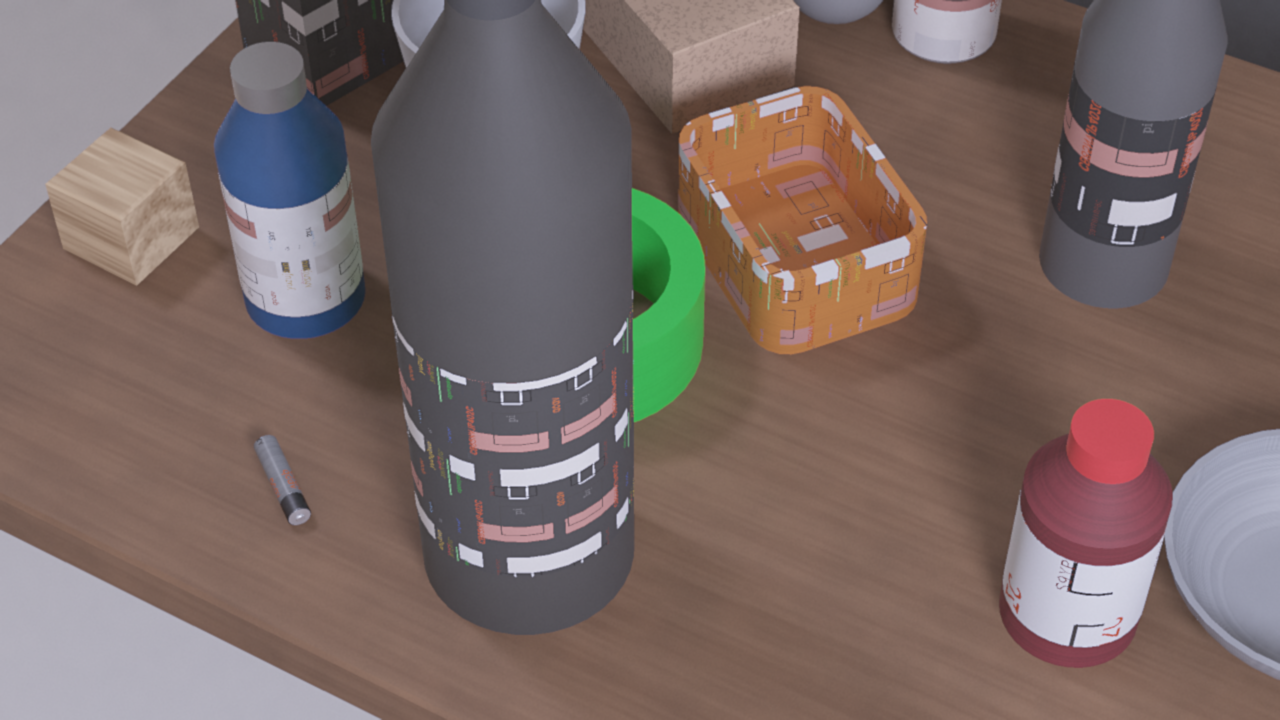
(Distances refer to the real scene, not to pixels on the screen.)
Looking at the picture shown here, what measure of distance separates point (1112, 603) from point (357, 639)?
0.298 metres

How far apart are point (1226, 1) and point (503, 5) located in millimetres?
716

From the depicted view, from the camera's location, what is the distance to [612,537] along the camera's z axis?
0.881 meters

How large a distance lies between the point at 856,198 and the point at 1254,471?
22.9cm

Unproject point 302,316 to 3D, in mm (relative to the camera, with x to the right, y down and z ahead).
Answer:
(-150, -19, 996)

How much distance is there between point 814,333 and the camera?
994mm

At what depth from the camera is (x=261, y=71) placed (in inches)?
36.18

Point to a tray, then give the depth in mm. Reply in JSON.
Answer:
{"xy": [800, 219], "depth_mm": 1051}

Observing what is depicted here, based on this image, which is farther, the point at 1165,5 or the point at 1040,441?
the point at 1040,441

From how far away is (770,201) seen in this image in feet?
3.476

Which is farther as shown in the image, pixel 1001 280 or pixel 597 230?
pixel 1001 280

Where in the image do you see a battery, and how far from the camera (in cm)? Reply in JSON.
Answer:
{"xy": [282, 480], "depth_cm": 93.9}

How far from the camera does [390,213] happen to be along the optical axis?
29.48 inches

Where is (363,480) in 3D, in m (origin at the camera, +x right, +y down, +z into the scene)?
(-0.118, 0.051, 0.953)

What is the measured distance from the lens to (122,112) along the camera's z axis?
88.70 inches

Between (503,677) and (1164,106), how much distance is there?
1.175ft

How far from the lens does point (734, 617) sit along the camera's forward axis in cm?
90.5

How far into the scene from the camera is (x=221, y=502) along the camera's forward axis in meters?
0.945

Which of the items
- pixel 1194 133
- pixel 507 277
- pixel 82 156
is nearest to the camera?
pixel 507 277
